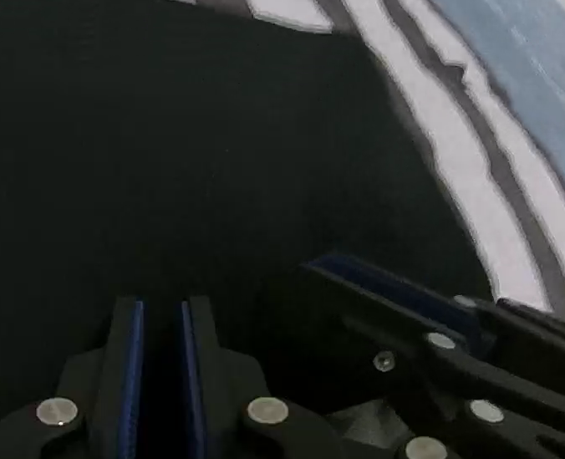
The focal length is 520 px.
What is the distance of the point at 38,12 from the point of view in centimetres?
16.5

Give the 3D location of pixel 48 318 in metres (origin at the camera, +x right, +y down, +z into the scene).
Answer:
(-0.062, 0.026, 0.128)

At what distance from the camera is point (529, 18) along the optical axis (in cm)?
81.3

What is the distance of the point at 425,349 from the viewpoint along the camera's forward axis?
116mm

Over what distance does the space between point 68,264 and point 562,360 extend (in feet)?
0.499

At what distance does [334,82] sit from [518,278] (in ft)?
0.590

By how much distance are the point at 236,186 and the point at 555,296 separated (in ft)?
0.883

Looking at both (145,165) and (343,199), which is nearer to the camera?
(145,165)

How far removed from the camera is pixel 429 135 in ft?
1.151

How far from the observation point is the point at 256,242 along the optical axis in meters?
0.181

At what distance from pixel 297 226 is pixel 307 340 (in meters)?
0.070

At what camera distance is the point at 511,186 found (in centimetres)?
37.9

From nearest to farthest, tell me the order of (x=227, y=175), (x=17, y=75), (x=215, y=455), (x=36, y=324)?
(x=215, y=455) < (x=36, y=324) < (x=17, y=75) < (x=227, y=175)

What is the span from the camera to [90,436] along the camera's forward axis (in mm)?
76

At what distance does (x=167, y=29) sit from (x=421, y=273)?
156mm

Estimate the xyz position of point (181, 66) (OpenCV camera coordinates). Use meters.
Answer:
(-0.040, -0.067, 0.199)

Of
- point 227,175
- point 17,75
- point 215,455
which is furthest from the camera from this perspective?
point 227,175

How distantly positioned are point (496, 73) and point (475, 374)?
0.488m

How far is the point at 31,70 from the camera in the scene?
154 millimetres

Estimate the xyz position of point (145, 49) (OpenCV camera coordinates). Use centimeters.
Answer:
(-5.3, -7.2, 19.1)

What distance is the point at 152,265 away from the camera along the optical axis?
153mm

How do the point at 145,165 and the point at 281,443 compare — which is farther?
the point at 145,165

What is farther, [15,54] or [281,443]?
[15,54]
